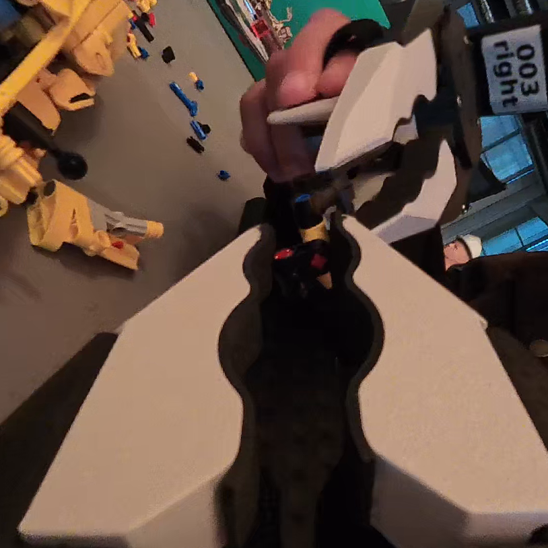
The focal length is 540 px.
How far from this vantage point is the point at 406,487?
68 mm

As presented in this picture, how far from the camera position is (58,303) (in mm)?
197

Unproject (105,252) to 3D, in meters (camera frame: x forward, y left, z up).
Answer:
(0.223, 0.066, 0.009)

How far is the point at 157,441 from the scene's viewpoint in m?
0.076

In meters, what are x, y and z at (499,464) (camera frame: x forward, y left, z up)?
(0.070, -0.030, -0.025)

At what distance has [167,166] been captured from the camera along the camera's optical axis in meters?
0.341

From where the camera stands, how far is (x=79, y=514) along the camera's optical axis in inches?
2.65

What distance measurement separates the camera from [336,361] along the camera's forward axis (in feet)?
1.199

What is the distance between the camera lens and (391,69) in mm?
179

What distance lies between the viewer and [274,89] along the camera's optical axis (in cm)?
24.6

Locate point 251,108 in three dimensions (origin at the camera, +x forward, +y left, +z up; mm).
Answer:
(262, 9, 80)

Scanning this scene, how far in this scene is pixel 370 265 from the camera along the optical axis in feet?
0.364
